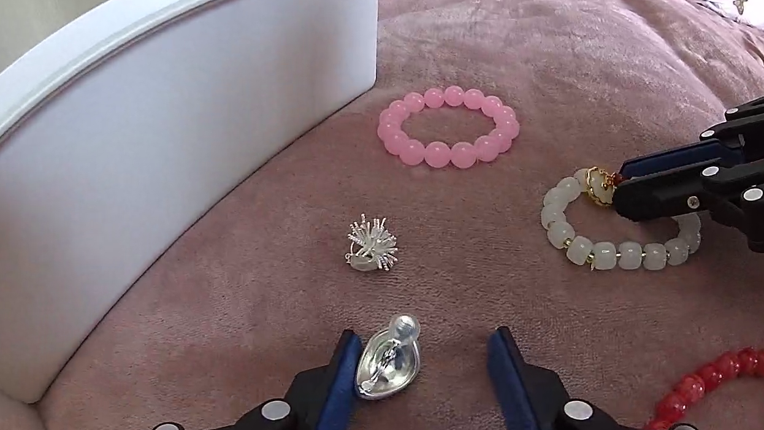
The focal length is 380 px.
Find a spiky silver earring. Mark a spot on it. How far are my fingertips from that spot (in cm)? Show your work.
Where the fingertips would meet: at (419, 345), depth ≈ 13.1 cm
Spiky silver earring: at (372, 244), depth ≈ 13.1 cm
Forward = object depth - fingertip depth = 13.1 - 13.1 = 0.0 cm
Right of the fingertips ≈ -1.7 cm
Down from the fingertips ≈ -3.6 cm
Distance = sqrt(forward^2 + right^2 + down^2) = sqrt(0.0^2 + (-1.7)^2 + (-3.6)^2) = 4.0 cm
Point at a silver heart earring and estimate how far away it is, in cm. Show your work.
Position in the image: (390, 365)
Opposite edges: (388, 327), (388, 397)
Size in pixels = 397 - 327 = 70 px
Physical size ≈ 2.1 cm
Depth = focal length * physical size / size in pixels = 380 * 2.1 / 70 = 11.4 cm
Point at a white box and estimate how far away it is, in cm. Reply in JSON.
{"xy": [129, 142], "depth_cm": 10.1}
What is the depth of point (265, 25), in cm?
12.9
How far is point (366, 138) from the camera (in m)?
0.183
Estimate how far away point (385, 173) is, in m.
0.164
